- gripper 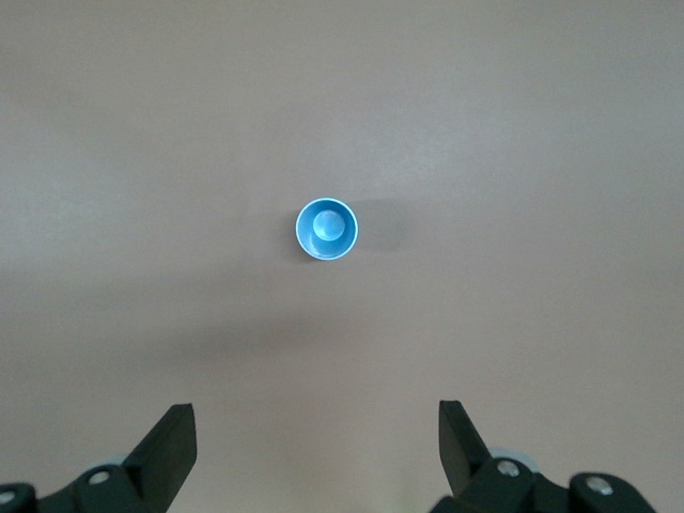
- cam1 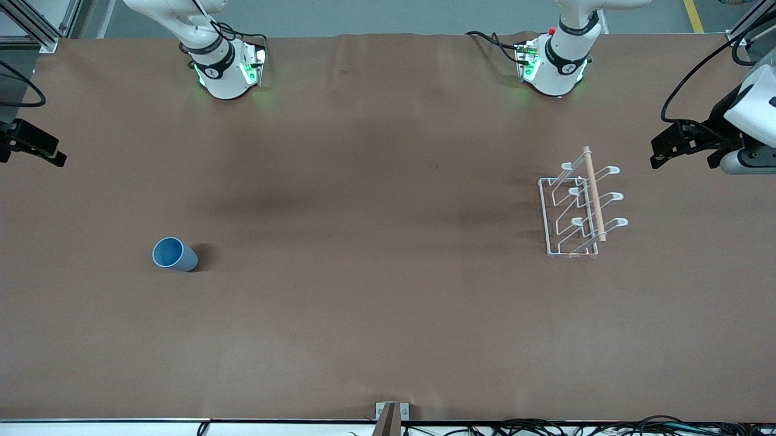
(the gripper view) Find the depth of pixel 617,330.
~64.7 centimeters
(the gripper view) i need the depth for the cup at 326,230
~63.3 centimeters
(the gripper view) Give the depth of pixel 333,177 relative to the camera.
~62.0 centimeters
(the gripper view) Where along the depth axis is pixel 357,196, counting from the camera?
~62.4 centimeters
